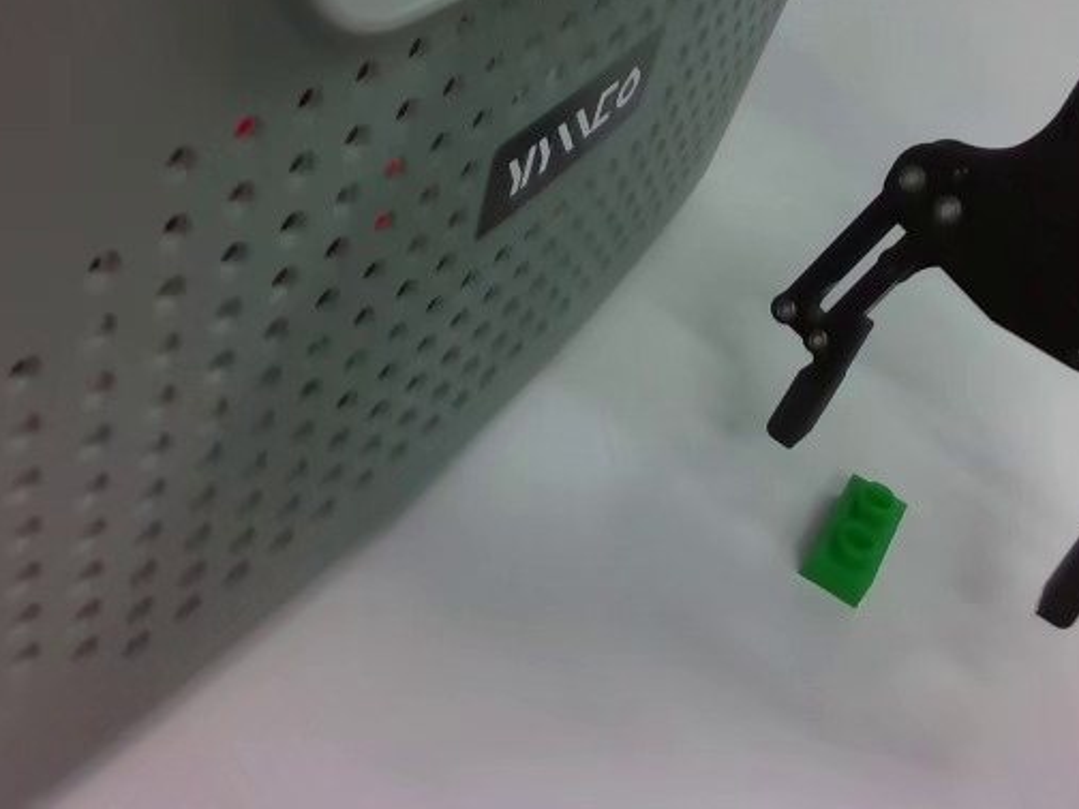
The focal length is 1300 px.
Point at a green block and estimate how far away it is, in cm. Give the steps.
Position in the image: (855, 538)
Opposite edges: (825, 525), (885, 554)
Size in the image = sqrt((885 - 825)**2 + (554 - 525)**2) = 67 px
Real size ~ 1.5 cm
Distance = focal length * real size / size in the image = 1300 * 1.5 / 67 = 29.1 cm
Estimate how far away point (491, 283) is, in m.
0.245
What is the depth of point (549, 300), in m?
0.286
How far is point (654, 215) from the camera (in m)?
0.337
